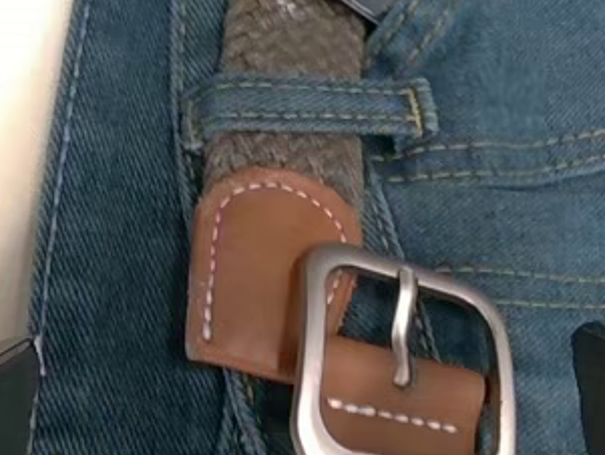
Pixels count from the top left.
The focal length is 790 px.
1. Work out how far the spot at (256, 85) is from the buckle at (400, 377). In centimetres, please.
5.6
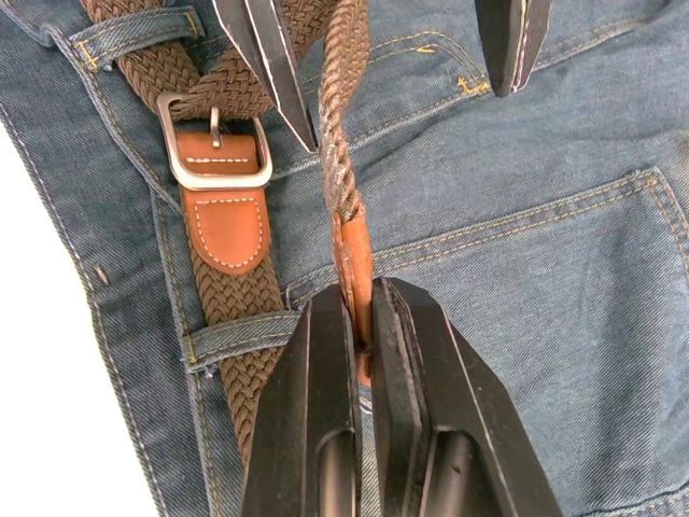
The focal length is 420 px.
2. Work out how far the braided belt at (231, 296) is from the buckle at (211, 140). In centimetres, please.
6.0
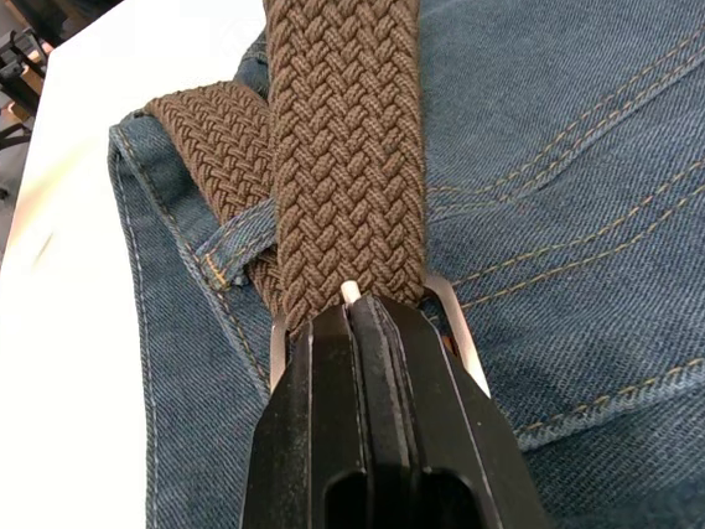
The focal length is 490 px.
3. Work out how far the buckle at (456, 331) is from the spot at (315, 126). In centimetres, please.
5.0
